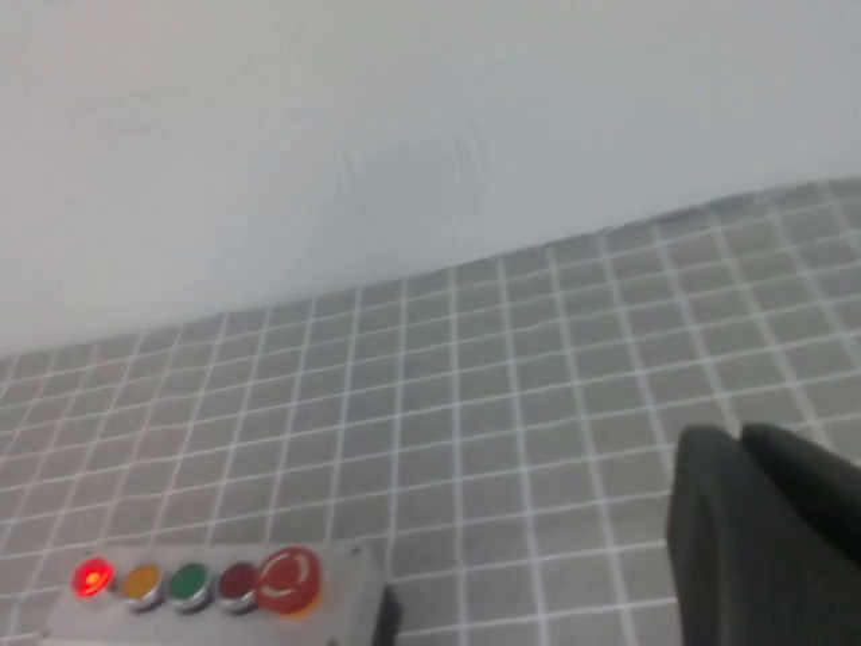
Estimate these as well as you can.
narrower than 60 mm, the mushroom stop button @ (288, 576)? Yes
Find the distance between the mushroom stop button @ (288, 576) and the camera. 441 mm
